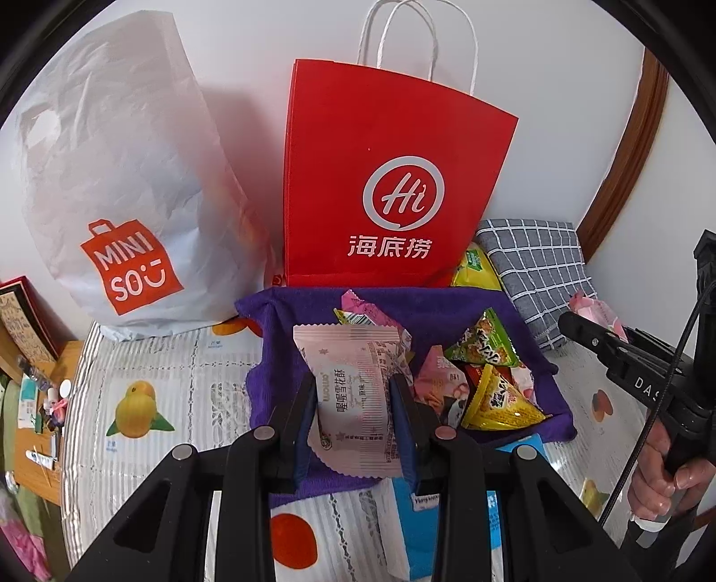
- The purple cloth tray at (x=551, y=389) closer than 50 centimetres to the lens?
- yes
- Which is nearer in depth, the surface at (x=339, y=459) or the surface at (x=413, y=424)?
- the surface at (x=413, y=424)
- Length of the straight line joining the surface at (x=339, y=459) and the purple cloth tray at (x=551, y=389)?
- ~30.1 centimetres
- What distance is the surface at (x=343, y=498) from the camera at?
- ~19.6 centimetres
